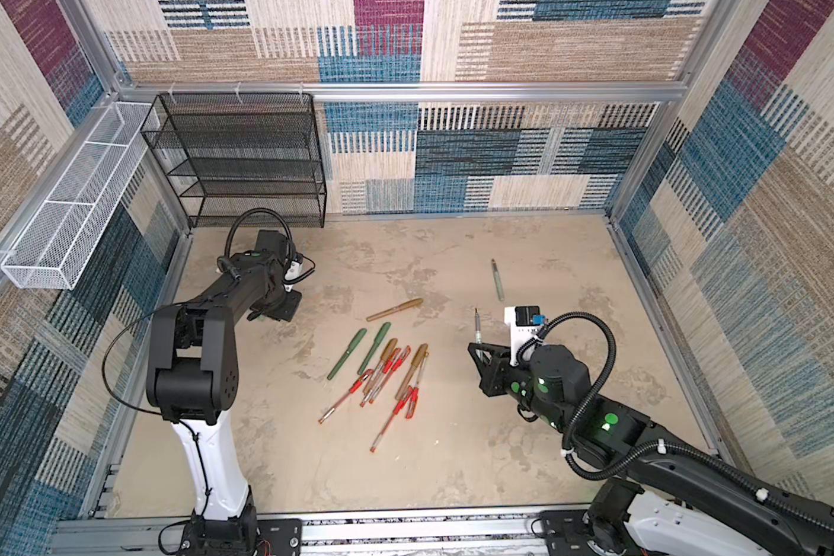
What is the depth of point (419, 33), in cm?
88.4
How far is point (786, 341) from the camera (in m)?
0.742
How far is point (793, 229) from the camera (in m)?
0.719
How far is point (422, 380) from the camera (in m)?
0.932
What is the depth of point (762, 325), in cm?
78.7
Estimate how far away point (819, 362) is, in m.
0.686
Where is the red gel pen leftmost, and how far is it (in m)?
(354, 387), 0.922 m
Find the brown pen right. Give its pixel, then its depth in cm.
(416, 363), 95.1 cm
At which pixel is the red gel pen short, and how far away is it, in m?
(415, 398), 0.906 m
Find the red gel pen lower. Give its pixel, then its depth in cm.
(402, 400), 90.4 cm
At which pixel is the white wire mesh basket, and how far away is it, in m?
(56, 247), 0.719 m
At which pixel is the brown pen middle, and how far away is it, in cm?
(386, 354), 95.8 cm
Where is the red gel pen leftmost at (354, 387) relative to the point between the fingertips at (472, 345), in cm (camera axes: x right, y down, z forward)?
-21.4, 11.3, 13.9
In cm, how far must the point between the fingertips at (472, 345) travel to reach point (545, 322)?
15.4
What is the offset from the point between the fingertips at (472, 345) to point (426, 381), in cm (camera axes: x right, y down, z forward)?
-6.5, 10.3, 15.1
